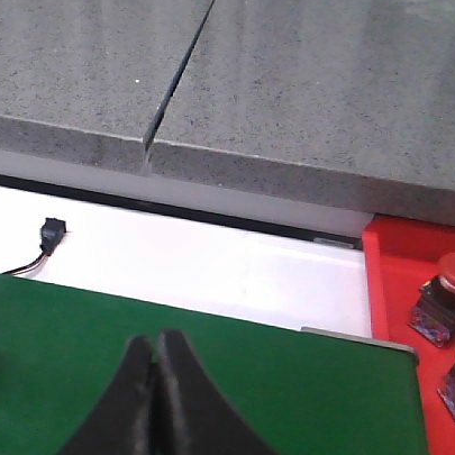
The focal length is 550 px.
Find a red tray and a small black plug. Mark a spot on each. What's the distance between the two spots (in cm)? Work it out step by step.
Red tray: pixel (403, 249), depth ≈ 53.0 cm
Small black plug: pixel (54, 230), depth ≈ 53.2 cm
Difference in the image plane ≈ 33.4 cm
Depth difference = 53.2 - 53.0 = 0.2 cm
Straight-line distance = √(difference in the image plane² + depth difference²) = √(33.4² + 0.2²) = 33.4 cm
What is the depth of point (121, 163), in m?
0.530
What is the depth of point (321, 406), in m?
0.344
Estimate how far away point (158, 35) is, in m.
0.679
